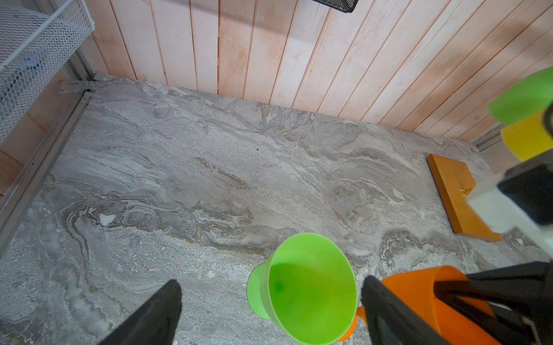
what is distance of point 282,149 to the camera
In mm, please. 446 millimeters
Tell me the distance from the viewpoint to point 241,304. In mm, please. 290 millimeters
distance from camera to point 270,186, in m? 0.395 meters
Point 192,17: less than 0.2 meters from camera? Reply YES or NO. NO
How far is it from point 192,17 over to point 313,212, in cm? 42.5 centimeters
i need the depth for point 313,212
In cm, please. 39.2 centimeters
